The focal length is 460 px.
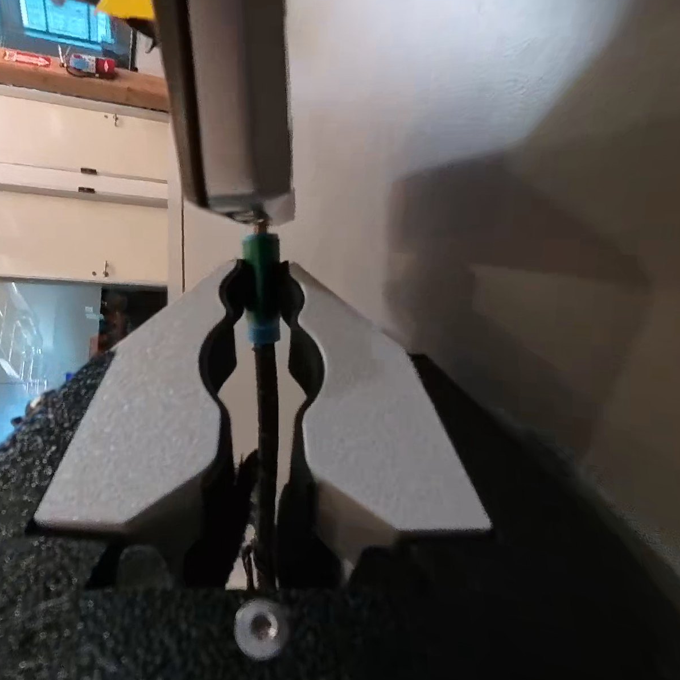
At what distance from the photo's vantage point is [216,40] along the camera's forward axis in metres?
0.059

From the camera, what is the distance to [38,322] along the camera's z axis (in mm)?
3552

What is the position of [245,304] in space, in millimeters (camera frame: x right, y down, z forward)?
(-28, -10, 128)

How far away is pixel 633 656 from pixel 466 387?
0.055 m

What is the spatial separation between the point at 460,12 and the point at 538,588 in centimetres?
11.9

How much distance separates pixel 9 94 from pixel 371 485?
5897 mm

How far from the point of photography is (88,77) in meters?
2.994

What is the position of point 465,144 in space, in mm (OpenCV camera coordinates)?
(27, -45, 110)

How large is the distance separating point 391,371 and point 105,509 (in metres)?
0.057

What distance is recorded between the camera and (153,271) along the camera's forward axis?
4.152m

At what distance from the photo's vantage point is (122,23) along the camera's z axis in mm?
4061

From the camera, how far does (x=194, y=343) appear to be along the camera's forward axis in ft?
0.305

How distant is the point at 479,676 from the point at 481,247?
0.078 metres

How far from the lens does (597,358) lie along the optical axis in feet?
0.275

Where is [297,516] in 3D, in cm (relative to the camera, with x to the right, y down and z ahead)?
(-1.4, 5.0, 13.3)

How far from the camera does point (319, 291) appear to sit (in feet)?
0.380

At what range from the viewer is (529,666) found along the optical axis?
0.054m

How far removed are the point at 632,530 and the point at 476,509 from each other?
0.96 inches
